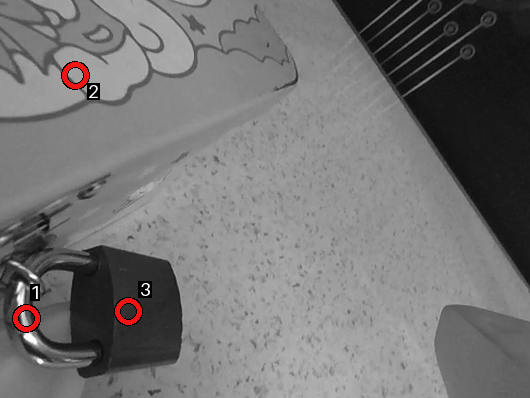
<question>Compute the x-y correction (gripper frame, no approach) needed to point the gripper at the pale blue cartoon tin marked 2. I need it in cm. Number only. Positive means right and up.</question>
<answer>-2.7, 5.8</answer>
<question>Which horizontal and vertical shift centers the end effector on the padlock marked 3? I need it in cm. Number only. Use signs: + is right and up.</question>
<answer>-2.6, 1.3</answer>
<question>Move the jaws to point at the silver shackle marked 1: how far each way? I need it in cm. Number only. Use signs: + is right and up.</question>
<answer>-3.9, 2.1</answer>
